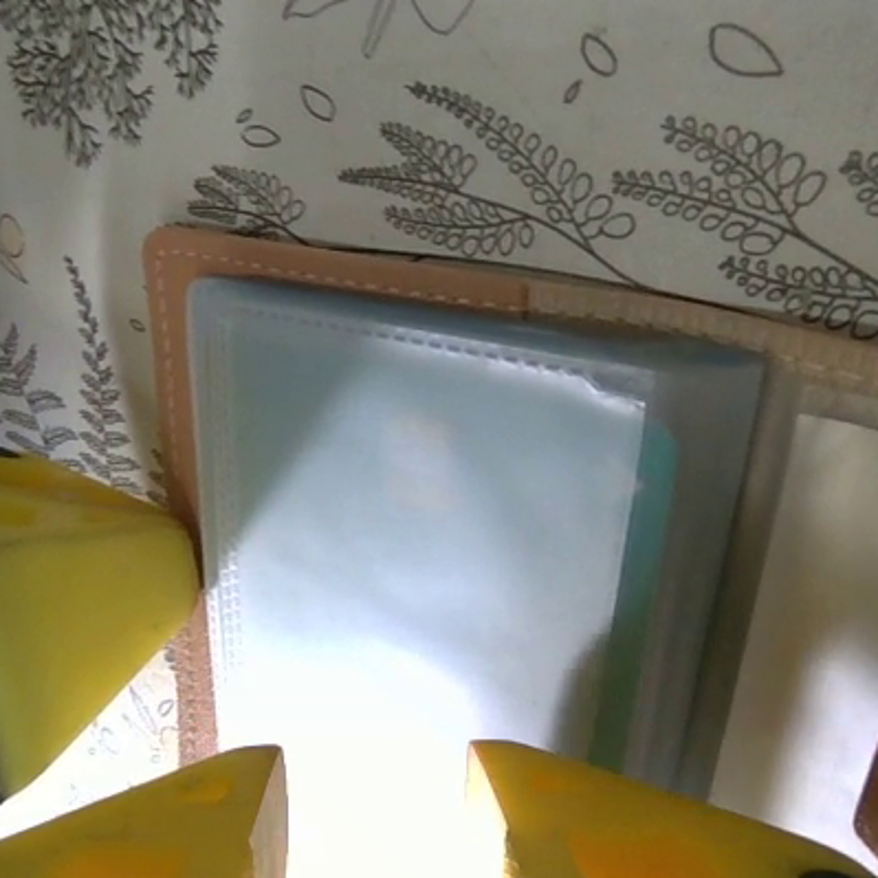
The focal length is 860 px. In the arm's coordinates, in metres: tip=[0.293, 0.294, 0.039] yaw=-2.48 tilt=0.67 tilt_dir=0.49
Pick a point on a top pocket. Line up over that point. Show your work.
Top pocket: at (427, 549)
Spot straight below the gripper: (433, 734)
Error right in the image: about 0.000 m
Error up in the image: about 0.024 m
Image right, in the arm's axes = (cos(yaw), sin(yaw)) = (cos(-2.48), sin(-2.48)) = (-0.789, -0.614)
Image up, in the arm's axes = (-sin(yaw), cos(yaw)) = (0.614, -0.789)
Move = error right * image right + error up * image up = 0.000 * (-0.789, -0.614) + 0.024 * (0.614, -0.789) = (0.015, -0.019) m
Target = tip + move = (0.293, 0.294) + (0.015, -0.019) = (0.308, 0.275) m
Length of the move = sqrt(0.015^2 + (-0.019)^2) = 0.024 m
Lined up before the move (within 0.02 m)? 0.024 >= 0.02, so no
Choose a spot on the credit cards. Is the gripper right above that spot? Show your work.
Credit cards: at (663, 568)
Spot straight below the gripper: (433, 734)
Error right in the image: about 0.025 m
Error up in the image: about 0.029 m
Image right, in the arm's axes = (cos(yaw), sin(yaw)) = (cos(-2.48), sin(-2.48)) = (-0.789, -0.614)
Image up, in the arm's axes = (-sin(yaw), cos(yaw)) = (0.614, -0.789)
Move = error right * image right + error up * image up = 0.025 * (-0.789, -0.614) + 0.029 * (0.614, -0.789) = (-0.002, -0.038) m
Target = tip + move = (0.293, 0.294) + (-0.002, -0.038) = (0.291, 0.256) m
Length of the move = sqrt((-0.002)^2 + (-0.038)^2) = 0.038 m
Lined up (within 0.02 m)? 0.038 >= 0.02, so no
